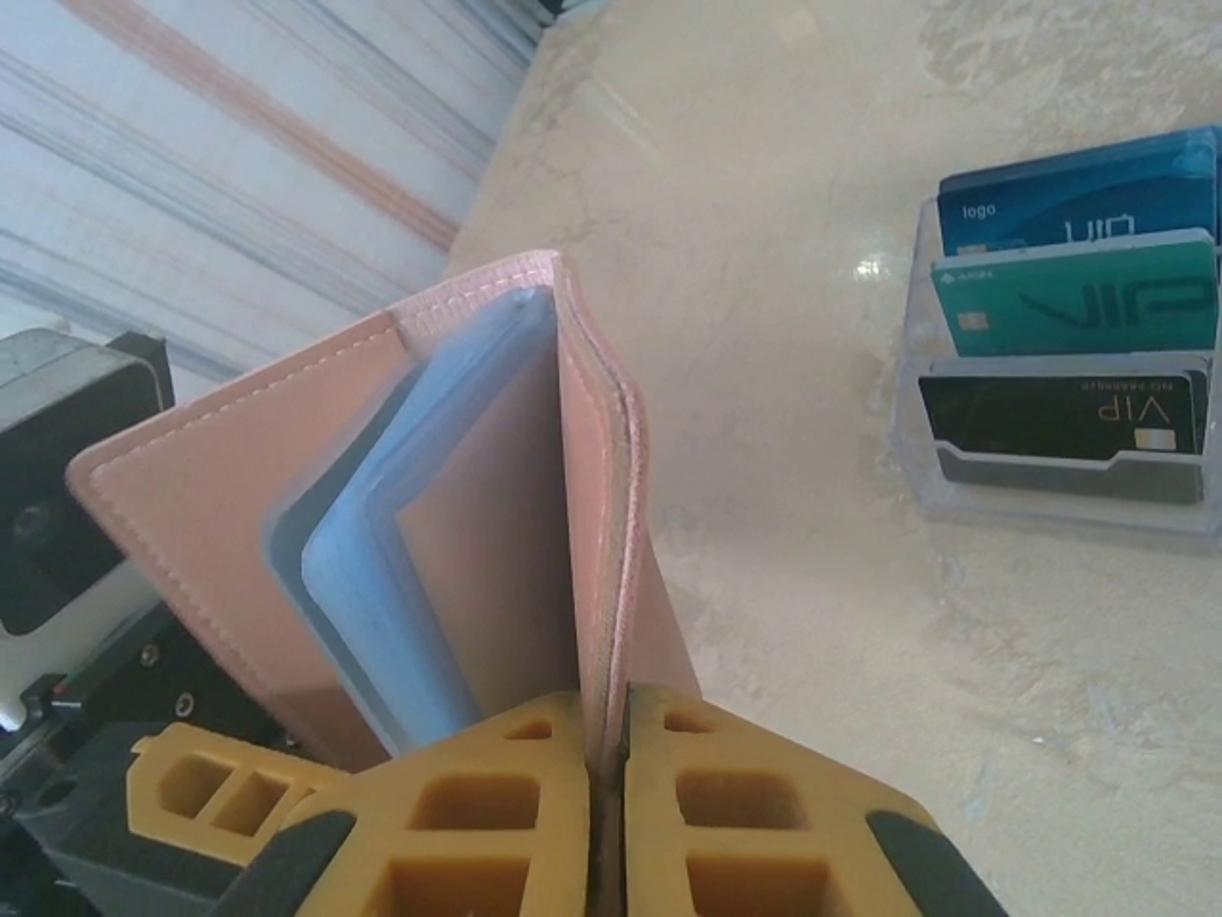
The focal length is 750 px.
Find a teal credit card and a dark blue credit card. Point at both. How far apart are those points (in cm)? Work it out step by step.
Teal credit card: pixel (1127, 295), depth ≈ 25.2 cm
Dark blue credit card: pixel (1142, 186), depth ≈ 24.8 cm
Difference in the image plane ≈ 3.5 cm
Depth difference = 25.2 − 24.8 = 0.4 cm
Distance = √(difference in the image plane² + depth difference²) = √(3.5² + 0.4²) = 3.5 cm
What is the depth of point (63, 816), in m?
0.125
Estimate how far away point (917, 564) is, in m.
0.320
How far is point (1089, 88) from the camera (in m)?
0.343
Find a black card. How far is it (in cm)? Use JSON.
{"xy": [1093, 419], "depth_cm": 25.6}
